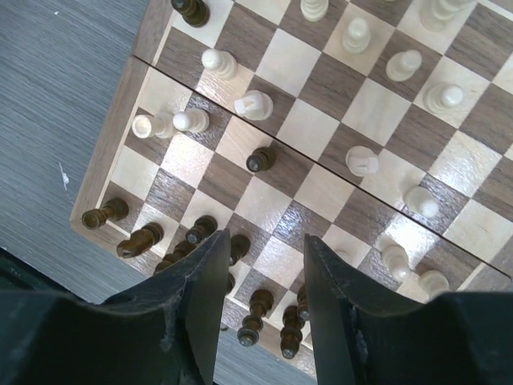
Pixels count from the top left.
### Turned upside down by a half turn, would the image show the dark pawn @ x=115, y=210 in its right half?
yes

### Compared with the spot now at the image centre, does the dark pawn slip out of the picture later or earlier when the camera turns left?
later

